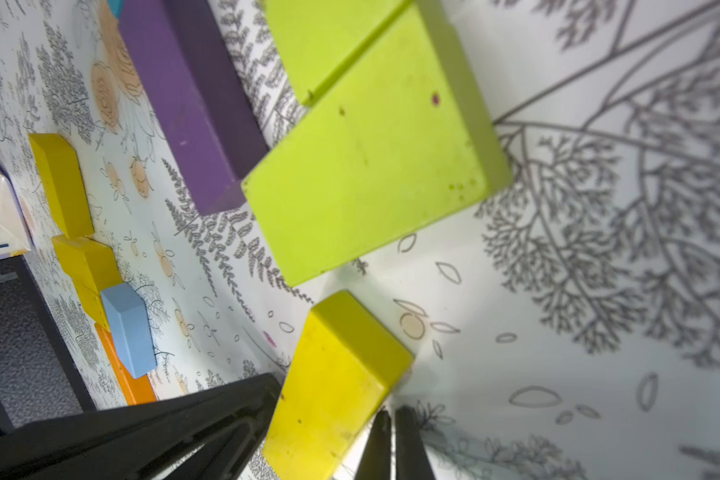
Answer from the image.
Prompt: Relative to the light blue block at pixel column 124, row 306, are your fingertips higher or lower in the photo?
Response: lower

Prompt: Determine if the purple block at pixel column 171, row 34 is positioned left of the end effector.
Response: yes

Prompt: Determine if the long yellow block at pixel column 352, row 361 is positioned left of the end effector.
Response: yes

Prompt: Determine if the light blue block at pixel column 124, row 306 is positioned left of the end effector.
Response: yes

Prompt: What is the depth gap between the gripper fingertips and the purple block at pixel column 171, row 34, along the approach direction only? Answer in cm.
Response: around 3.5 cm

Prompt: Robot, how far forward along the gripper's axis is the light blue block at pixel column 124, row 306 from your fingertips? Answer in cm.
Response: around 10.3 cm

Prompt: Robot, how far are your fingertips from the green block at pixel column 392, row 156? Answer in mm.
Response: around 77 mm

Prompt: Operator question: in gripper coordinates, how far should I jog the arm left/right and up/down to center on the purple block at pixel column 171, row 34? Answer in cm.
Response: 5.9 cm left / 9.9 cm up

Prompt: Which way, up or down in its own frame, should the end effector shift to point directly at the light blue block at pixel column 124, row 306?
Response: down

